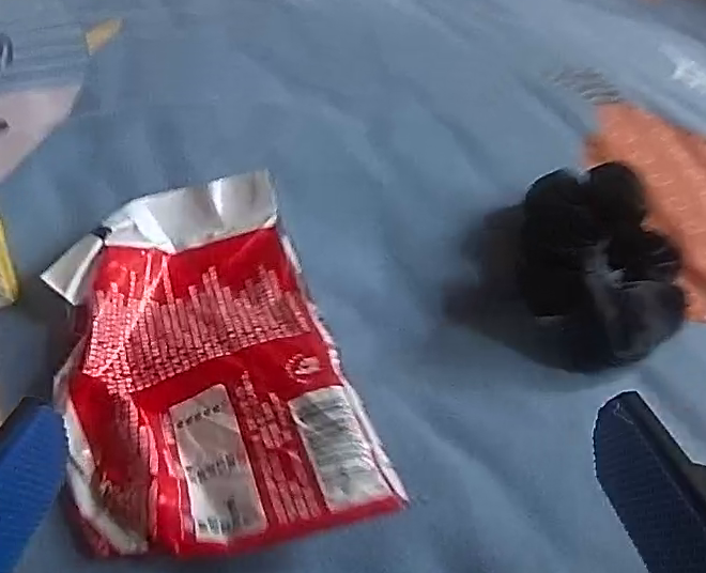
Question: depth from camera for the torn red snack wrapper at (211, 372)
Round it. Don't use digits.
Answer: Seventeen centimetres.

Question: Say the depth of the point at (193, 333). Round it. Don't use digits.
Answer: Eighteen centimetres.

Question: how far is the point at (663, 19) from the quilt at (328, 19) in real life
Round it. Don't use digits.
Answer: Thirty centimetres.

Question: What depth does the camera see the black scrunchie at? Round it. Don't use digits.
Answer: Twenty-one centimetres.

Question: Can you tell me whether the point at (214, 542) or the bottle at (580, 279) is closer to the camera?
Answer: No bottle visible.

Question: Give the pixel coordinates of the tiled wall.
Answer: Not in this picture.

